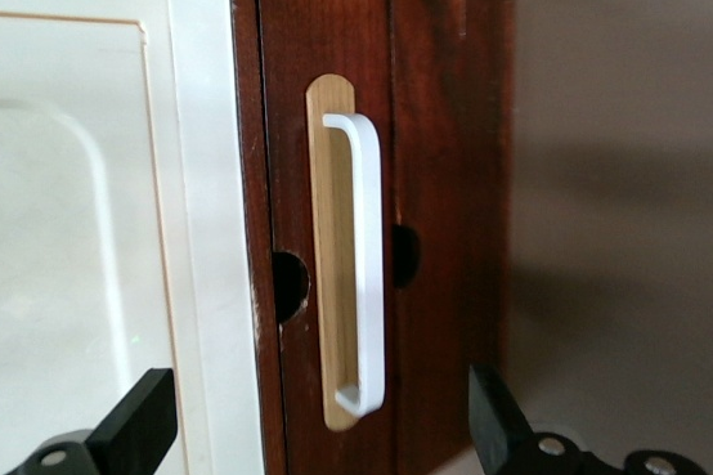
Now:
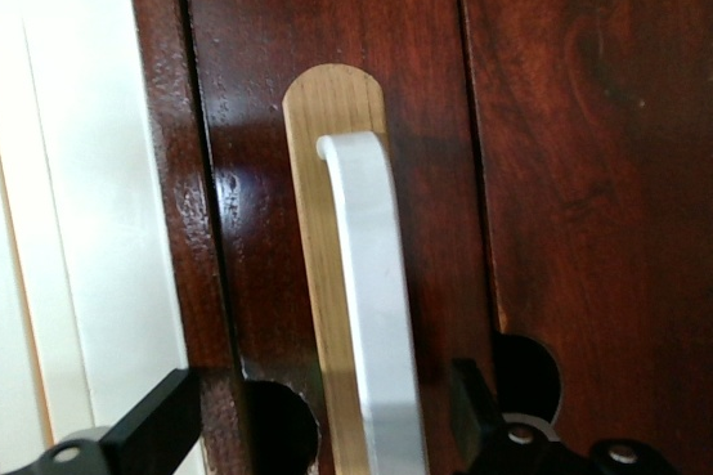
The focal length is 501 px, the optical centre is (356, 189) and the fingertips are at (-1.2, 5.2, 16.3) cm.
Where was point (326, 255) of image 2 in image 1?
[323, 180]
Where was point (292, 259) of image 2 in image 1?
[304, 182]
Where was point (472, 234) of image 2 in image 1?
[387, 172]
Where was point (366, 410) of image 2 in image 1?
[360, 268]
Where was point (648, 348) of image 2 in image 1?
[458, 234]
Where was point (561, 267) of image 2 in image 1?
[425, 190]
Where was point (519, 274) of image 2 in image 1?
[408, 194]
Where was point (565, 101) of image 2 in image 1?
[432, 104]
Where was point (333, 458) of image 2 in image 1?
[317, 297]
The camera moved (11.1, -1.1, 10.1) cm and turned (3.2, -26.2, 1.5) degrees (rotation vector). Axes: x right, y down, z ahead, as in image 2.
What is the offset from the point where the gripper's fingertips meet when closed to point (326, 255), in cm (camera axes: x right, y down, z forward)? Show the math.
Match in image 1: (323, 180)
Lens distortion: small
Corrected for the turn = (323, 180) rotated by (-3.2, 26.2, -1.5) degrees = (563, 207)
Disparity in x = 563 - 326 = 237 px
Pixels from centre = 563 - 356 = 207 px
Depth = (focal length × move right - pixels from centre × move ahead) / disparity = (501 × 11.1 - 207 × 10.1) / 237 = (5561.1 - 2090.7) / 237 = 3470.4 / 237 = 14.6 cm
Right of the camera = (x - centre x) × depth / focal length = (326 - 356) × 14.6 / 501 = -0.9 cm
Down from the camera = (y - centre y) × depth / focal length = (255 - 189) × 14.6 / 501 = 1.9 cm
From the fingertips = (right, down, depth) - fingertips = (-0.9, 1.9, 14.6) - (-1.2, 5.2, 16.3) = (0.3, -3.3, -1.7) cm
Between the fingers? no
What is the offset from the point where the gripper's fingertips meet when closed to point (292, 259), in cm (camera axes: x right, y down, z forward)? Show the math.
Match in image 1: (304, 182)
Lens distortion: small
Corrected for the turn = (304, 182) rotated by (-3.2, 26.2, -1.5) degrees = (541, 209)
Disparity in x = 541 - 292 = 249 px
Pixels from centre = 541 - 356 = 185 px
Depth = (focal length × move right - pixels from centre × move ahead) / disparity = (501 × 11.1 - 185 × 10.1) / 249 = (5561.1 - 1868.5) / 249 = 3692.6 / 249 = 14.8 cm
Right of the camera = (x - centre x) × depth / focal length = (292 - 356) × 14.8 / 501 = -1.9 cm
Down from the camera = (y - centre y) × depth / focal length = (259 - 189) × 14.8 / 501 = 2.1 cm
From the fingertips = (right, down, depth) - fingertips = (-1.9, 2.1, 14.8) - (-1.2, 5.2, 16.3) = (-0.7, -3.1, -1.5) cm
Between the fingers? no
